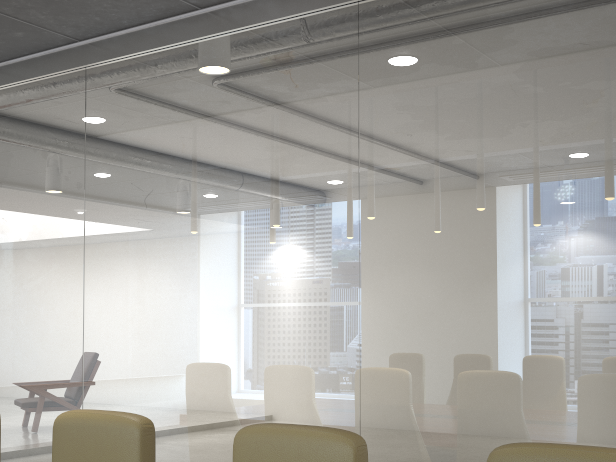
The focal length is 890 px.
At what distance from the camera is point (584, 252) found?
385 centimetres

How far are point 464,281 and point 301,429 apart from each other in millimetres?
1851

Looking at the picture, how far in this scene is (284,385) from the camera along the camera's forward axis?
15.2ft

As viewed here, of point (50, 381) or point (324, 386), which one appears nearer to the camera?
point (324, 386)

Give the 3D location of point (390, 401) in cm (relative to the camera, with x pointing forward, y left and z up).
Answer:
(429, -40, -83)

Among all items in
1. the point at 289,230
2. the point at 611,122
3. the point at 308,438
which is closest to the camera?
the point at 308,438

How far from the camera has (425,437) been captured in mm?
4170

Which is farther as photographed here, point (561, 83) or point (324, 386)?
point (324, 386)

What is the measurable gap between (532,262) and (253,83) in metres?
1.88

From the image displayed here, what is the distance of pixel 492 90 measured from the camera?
13.6 feet

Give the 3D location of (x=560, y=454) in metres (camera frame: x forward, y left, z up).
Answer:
(2.07, -0.59, -0.53)

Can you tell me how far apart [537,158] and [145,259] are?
2412mm

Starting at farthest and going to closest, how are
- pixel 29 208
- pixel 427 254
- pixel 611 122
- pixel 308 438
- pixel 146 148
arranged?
pixel 29 208 → pixel 146 148 → pixel 427 254 → pixel 611 122 → pixel 308 438

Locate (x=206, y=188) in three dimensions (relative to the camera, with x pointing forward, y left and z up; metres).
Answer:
(5.06, 0.58, 0.24)

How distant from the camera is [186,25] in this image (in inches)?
205

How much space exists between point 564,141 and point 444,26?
0.84 metres

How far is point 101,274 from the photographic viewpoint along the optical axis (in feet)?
17.9

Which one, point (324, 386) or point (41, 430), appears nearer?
point (324, 386)

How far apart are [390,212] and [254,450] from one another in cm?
207

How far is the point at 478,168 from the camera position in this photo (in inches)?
164

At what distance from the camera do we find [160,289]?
519cm

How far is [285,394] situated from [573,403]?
4.97 feet

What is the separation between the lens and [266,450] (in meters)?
2.51
